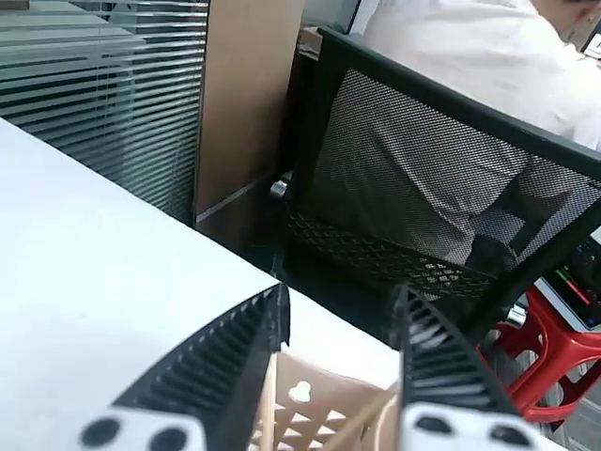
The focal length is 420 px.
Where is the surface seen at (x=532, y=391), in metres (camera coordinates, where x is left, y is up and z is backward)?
(-0.592, -0.437, -1.123)

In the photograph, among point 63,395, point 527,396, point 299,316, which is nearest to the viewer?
point 63,395

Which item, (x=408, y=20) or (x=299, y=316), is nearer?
(x=299, y=316)

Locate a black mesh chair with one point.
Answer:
(423, 206)

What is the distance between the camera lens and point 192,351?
9.8 centimetres

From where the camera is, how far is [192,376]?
0.300ft

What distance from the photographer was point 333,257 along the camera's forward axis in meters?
0.818

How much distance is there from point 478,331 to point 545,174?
29.7 centimetres

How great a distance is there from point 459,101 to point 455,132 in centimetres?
4.6

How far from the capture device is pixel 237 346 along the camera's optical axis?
10.2 centimetres

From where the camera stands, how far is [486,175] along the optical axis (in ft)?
2.031

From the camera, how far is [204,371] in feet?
0.305

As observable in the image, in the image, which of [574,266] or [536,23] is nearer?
[536,23]

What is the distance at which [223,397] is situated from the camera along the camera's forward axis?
0.285 feet

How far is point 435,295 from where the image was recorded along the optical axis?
29.76 inches

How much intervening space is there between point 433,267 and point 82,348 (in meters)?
0.562

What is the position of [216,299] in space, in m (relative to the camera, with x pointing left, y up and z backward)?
(0.094, -0.075, -0.433)

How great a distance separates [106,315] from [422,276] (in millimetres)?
535
